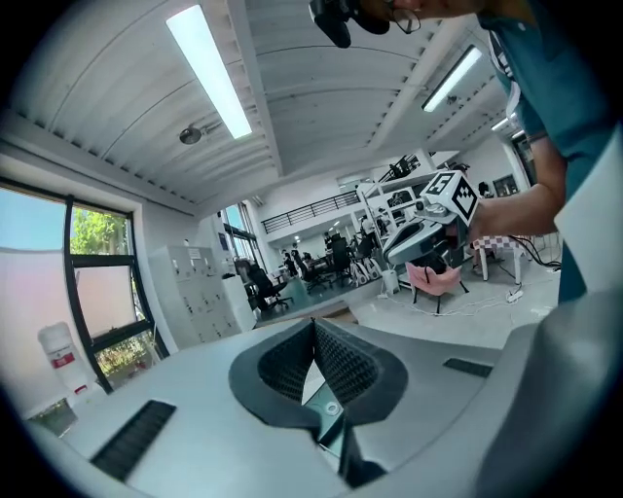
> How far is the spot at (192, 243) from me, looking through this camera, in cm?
approx. 264.8 cm
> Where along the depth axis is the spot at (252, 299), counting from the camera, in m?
approx. 3.833 m
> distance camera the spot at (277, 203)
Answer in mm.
approx. 6692 mm
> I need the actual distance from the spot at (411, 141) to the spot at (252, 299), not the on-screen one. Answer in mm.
approx. 6516 mm
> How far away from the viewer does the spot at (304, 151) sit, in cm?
approx. 278.9 cm
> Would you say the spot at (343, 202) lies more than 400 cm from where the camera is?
yes
